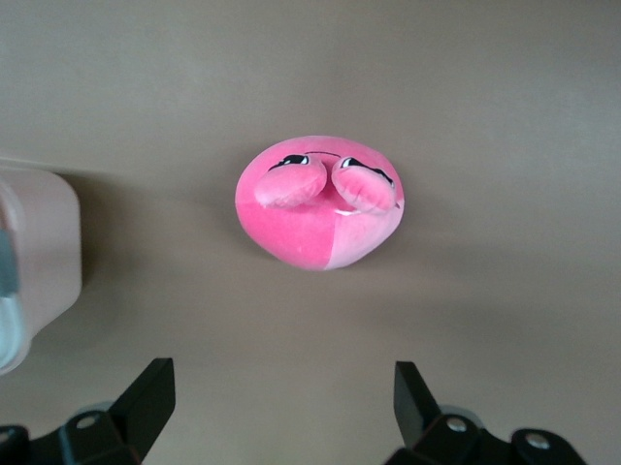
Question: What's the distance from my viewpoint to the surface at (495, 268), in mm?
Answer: Depth: 497 millimeters.

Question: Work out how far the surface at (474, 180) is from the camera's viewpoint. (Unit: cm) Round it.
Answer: About 47 centimeters from the camera.

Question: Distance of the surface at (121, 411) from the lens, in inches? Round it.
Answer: Looks like 5 inches.

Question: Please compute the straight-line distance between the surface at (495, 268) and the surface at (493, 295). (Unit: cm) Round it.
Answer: That's roughly 4 centimeters.

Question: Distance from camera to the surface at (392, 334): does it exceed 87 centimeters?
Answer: No

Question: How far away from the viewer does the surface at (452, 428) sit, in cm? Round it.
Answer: Close to 10 centimeters.

